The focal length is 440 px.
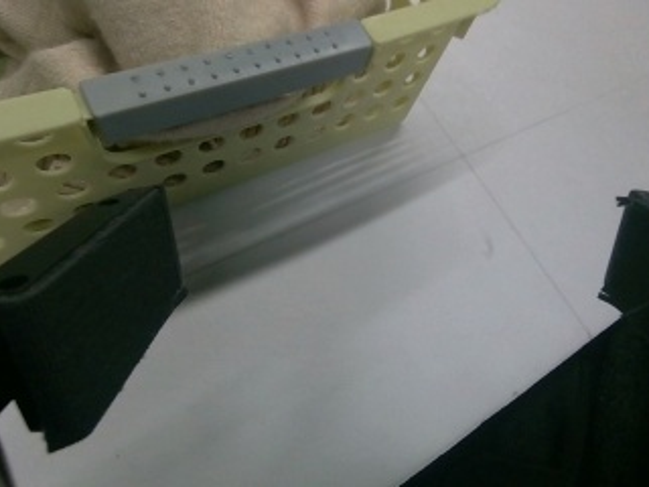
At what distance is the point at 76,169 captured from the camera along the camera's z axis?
13.5 cm

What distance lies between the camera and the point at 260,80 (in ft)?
0.39

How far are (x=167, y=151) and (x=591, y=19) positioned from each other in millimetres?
303

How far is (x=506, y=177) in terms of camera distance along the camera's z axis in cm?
22.0

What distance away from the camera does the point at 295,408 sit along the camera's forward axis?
0.528 feet

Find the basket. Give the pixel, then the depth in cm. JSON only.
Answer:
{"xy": [15, 161], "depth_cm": 12.1}

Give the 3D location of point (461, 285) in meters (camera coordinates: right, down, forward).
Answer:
(0.061, 0.019, 0.192)

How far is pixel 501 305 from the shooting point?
19.1 centimetres

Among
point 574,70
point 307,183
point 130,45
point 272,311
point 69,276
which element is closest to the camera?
point 69,276

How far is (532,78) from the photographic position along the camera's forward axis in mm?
254

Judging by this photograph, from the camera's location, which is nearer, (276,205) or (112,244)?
(112,244)

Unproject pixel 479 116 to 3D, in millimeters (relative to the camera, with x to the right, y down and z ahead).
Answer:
(85, -70, 235)

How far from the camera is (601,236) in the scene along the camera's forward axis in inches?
8.46

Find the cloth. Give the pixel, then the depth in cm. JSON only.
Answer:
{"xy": [136, 31], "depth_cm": 12.7}

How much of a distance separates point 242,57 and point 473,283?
134 mm

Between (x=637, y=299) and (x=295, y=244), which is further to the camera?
(x=295, y=244)

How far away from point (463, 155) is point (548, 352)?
10.4 cm

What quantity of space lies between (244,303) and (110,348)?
103 millimetres

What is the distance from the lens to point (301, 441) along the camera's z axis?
157mm
